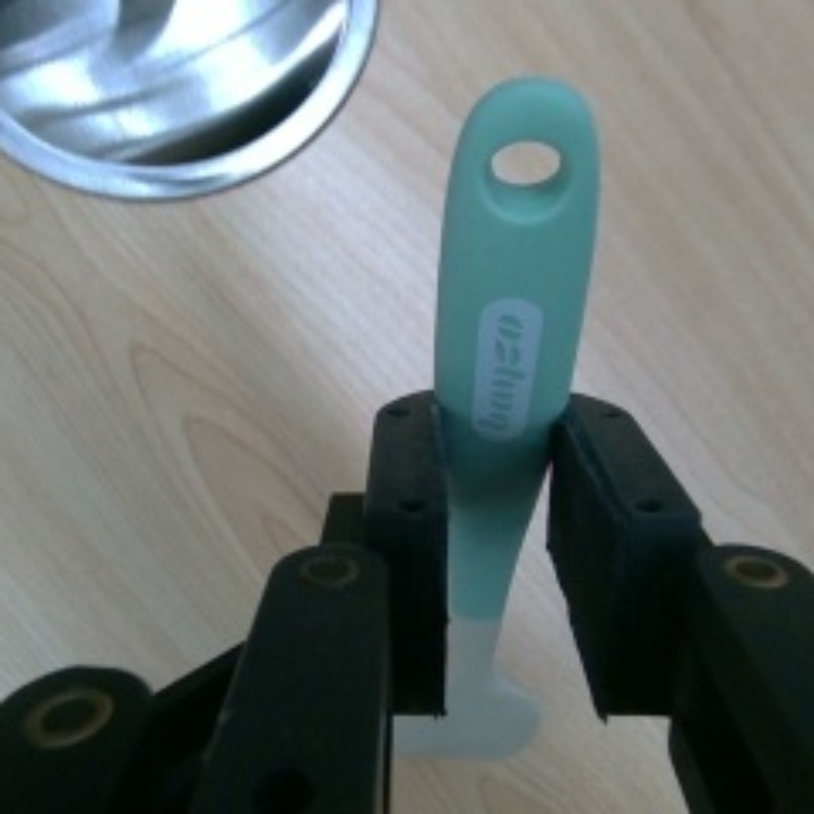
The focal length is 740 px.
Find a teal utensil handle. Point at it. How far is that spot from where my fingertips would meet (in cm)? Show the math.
Where the fingertips would meet: at (491, 449), depth ≈ 11.2 cm
Teal utensil handle: at (517, 252), depth ≈ 8.4 cm
Forward = object depth - fingertip depth = 8.4 - 11.2 = -2.8 cm
Right of the fingertips ≈ 0.1 cm
Down from the fingertips ≈ -2.4 cm
Total distance = √(forward² + right² + down²) = √((-2.8)² + 0.1² + (-2.4)²) = 3.7 cm
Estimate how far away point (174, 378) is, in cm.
23.3
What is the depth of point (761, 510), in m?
0.248
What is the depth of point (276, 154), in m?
0.239
